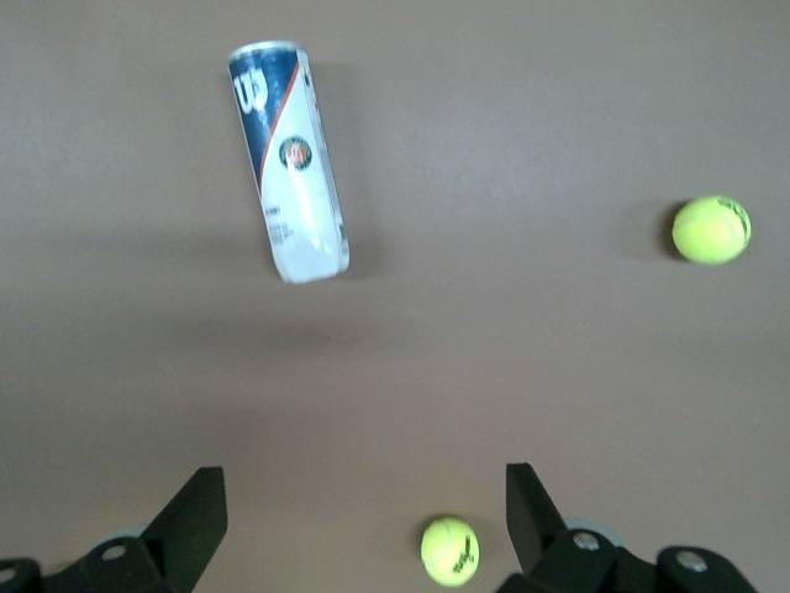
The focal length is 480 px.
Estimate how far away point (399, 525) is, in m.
0.591
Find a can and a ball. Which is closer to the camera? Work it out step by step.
Can: at (269, 71), depth ≈ 40.7 cm
Ball: at (711, 229), depth ≈ 46.2 cm
Depths: 40.7 < 46.2
Closer to the camera: can
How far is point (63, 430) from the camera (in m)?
0.561
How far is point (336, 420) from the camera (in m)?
0.560
